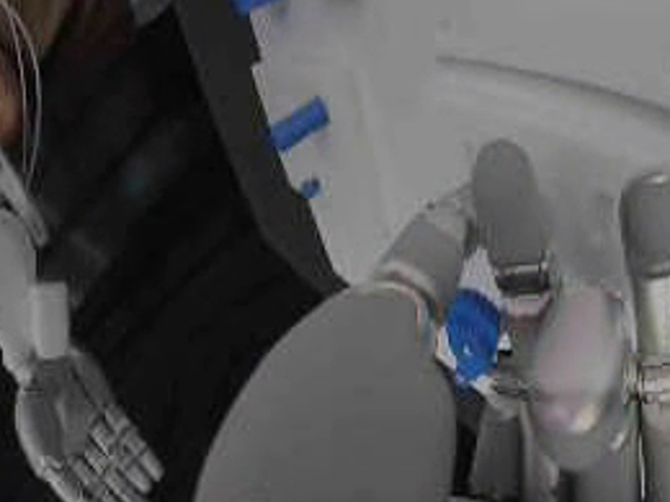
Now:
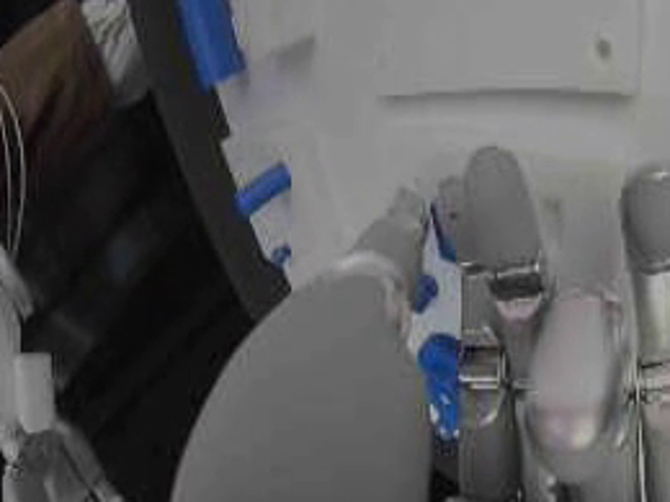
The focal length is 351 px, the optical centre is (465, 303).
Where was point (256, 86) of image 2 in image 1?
[296, 17]
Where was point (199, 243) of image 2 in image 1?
[215, 160]
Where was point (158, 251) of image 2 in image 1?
[173, 166]
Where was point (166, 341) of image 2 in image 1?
[177, 256]
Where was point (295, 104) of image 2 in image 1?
[339, 43]
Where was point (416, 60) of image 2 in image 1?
[484, 29]
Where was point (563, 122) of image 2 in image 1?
[627, 123]
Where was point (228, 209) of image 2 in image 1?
[253, 135]
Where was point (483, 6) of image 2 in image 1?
out of view
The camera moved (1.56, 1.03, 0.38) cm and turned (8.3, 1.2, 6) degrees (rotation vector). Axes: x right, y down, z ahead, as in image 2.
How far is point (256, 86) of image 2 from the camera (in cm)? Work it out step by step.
Match in image 1: (296, 17)
Lens distortion: too large to triangulate
Estimated depth: about 20.2 cm
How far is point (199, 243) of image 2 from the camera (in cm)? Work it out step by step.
Match in image 1: (215, 160)
Lens distortion: too large to triangulate
Estimated depth: about 100.4 cm
